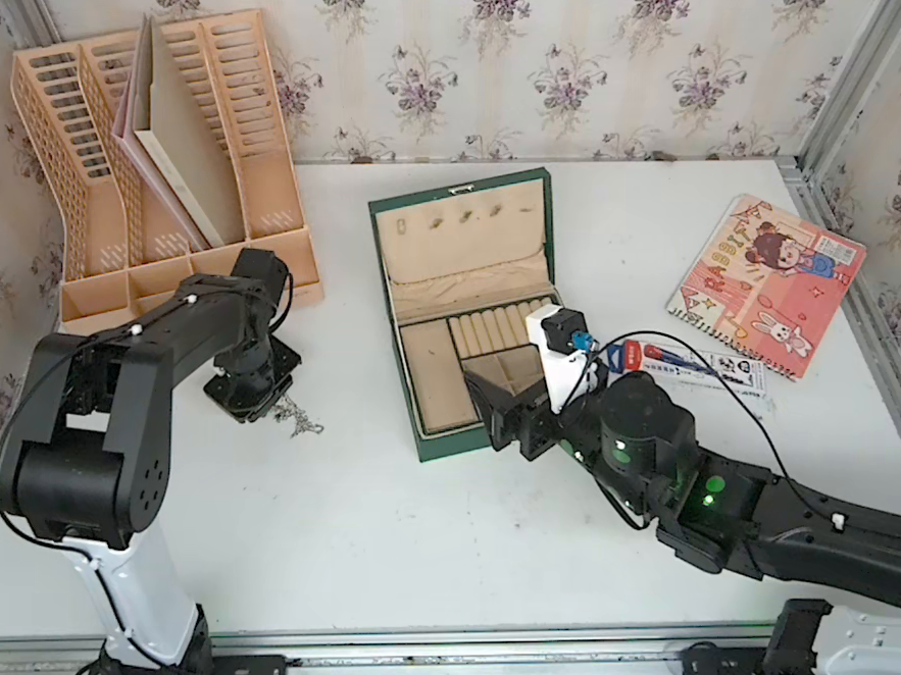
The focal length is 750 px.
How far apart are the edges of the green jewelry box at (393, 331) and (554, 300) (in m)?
0.219
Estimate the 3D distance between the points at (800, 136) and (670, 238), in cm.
33.0
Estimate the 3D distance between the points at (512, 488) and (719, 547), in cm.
34.4
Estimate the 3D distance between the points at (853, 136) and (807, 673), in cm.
83.4
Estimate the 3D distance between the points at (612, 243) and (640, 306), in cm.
12.3
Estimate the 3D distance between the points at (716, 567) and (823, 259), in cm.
67.1
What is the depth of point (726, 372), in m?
0.971
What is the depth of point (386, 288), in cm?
98.7
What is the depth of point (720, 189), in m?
1.229
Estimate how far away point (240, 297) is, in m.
0.699
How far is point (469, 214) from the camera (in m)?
0.942
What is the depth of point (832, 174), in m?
1.237
